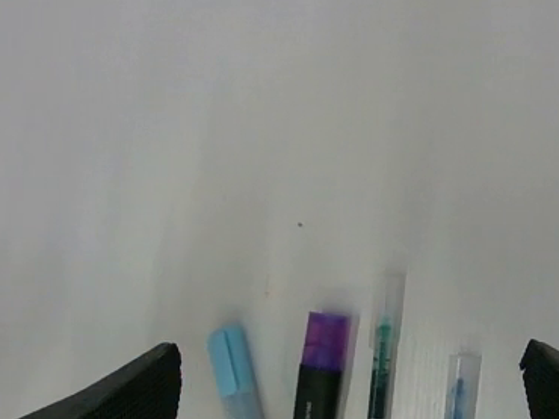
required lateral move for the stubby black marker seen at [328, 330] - left
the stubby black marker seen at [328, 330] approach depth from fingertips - 12.0 centimetres
